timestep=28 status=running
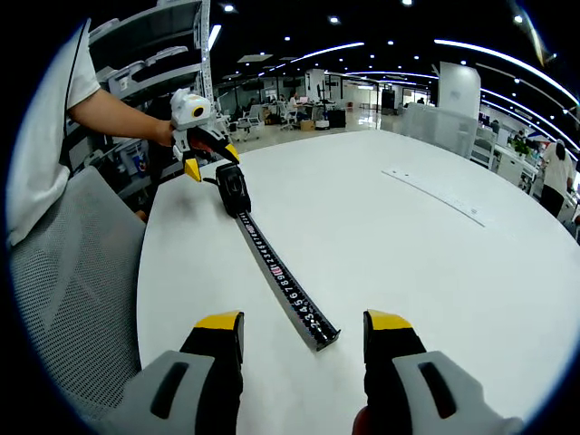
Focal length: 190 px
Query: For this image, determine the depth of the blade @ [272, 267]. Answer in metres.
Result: 0.225
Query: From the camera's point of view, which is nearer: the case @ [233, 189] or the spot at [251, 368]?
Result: spot at [251, 368]
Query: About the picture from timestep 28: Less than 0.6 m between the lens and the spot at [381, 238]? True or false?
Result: True
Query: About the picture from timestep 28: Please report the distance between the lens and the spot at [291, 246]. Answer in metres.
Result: 0.267
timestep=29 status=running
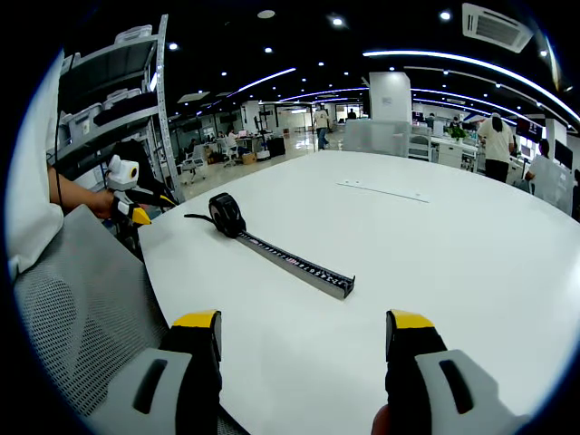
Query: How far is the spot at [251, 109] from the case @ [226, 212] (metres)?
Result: 6.195
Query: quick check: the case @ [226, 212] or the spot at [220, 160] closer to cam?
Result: case @ [226, 212]
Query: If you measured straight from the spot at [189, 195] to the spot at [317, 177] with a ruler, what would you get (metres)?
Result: 3.262
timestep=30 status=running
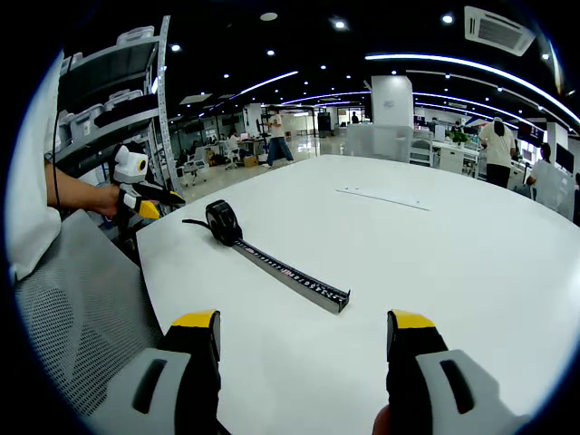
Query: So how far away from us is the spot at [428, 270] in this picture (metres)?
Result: 0.257
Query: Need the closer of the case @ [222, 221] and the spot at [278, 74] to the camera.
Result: case @ [222, 221]
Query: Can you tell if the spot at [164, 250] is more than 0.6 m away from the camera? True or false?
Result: False
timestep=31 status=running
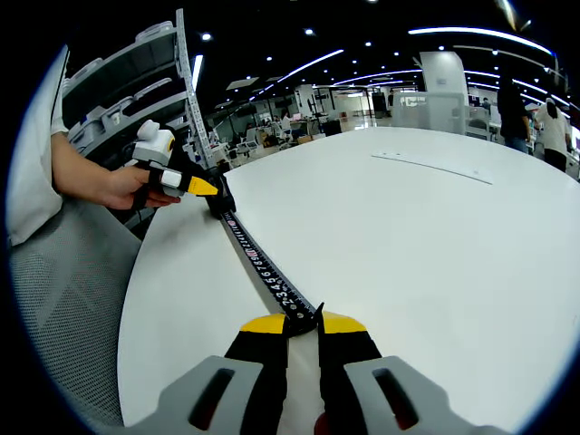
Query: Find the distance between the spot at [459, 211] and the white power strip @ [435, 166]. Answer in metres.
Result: 0.185
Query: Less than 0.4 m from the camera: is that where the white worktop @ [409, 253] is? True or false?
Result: True
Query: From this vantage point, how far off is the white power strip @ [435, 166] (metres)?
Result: 0.314
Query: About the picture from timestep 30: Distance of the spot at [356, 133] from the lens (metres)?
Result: 1.141
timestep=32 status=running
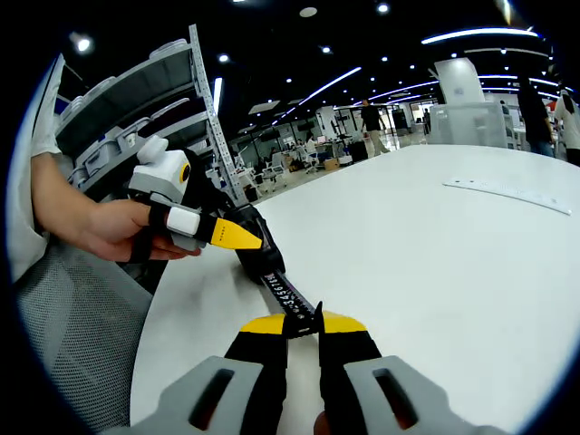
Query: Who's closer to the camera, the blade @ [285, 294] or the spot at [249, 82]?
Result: blade @ [285, 294]
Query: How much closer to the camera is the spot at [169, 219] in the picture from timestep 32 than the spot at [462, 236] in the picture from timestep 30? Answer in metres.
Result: 0.156
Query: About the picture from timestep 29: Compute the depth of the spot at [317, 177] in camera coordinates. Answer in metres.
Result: 0.698
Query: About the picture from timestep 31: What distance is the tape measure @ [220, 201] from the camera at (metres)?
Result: 0.303
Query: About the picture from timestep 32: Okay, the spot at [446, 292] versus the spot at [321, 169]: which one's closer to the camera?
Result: spot at [446, 292]
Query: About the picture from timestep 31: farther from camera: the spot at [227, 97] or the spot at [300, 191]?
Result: spot at [227, 97]
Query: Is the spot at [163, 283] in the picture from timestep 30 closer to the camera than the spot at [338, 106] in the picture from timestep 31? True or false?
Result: True
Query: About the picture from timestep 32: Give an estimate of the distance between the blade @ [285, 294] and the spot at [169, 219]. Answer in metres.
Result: 0.131
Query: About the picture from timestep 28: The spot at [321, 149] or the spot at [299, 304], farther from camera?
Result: spot at [321, 149]
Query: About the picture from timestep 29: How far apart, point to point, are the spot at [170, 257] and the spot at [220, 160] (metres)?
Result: 5.443
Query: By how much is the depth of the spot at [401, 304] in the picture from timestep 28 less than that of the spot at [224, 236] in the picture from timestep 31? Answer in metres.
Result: 0.087
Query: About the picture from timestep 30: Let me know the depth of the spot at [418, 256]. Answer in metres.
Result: 0.289
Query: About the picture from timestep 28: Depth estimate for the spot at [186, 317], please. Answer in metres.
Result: 0.178
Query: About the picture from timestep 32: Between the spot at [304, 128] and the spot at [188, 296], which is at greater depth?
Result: spot at [304, 128]
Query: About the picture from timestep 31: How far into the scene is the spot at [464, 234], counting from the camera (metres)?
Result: 0.151
